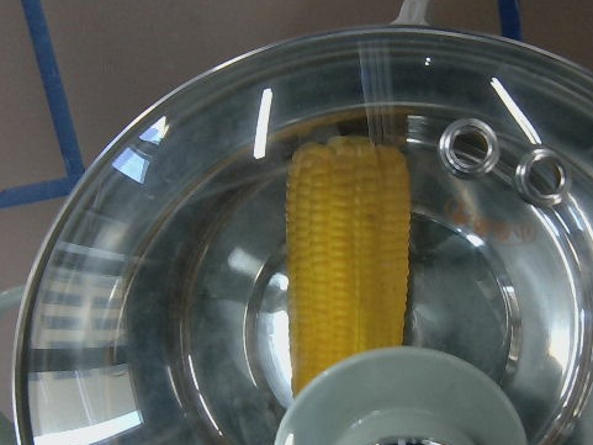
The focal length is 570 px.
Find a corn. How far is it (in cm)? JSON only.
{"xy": [348, 185], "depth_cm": 21.6}
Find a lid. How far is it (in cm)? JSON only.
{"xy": [578, 253], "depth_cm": 23.5}
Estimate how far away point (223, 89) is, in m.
0.176
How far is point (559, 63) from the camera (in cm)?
17.5
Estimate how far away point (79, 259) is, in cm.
18.0
